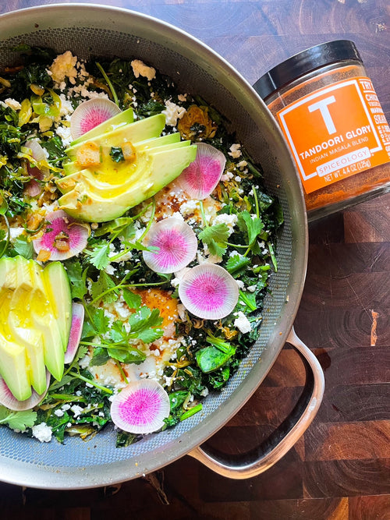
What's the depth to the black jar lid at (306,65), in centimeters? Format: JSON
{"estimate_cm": 46.2}
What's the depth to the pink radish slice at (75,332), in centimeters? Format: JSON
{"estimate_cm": 47.7}
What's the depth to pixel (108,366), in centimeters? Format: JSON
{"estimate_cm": 48.7}
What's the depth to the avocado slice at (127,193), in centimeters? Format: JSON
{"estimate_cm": 46.9}
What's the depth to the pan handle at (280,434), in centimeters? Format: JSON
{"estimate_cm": 49.0}
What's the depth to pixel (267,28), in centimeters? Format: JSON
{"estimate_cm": 51.7}
